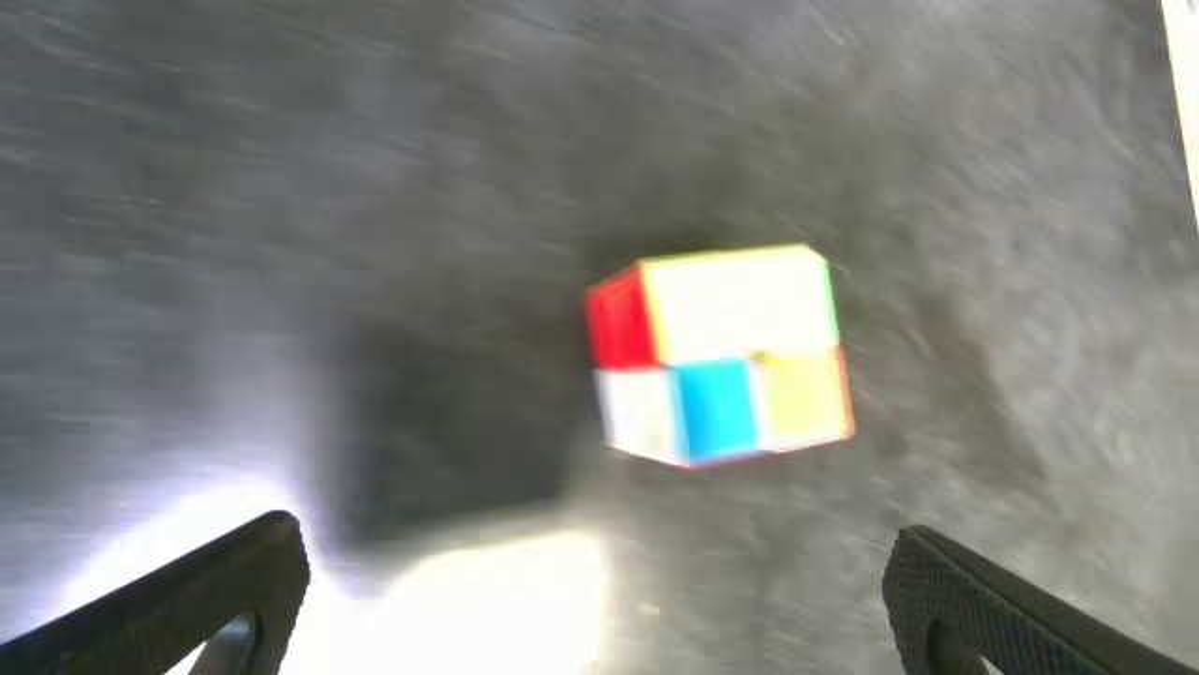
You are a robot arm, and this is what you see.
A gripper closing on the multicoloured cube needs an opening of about 7.3 cm.
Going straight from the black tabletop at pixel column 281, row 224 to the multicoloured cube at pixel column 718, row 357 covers 12.9 cm.
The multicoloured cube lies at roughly 15.6 cm from the camera.
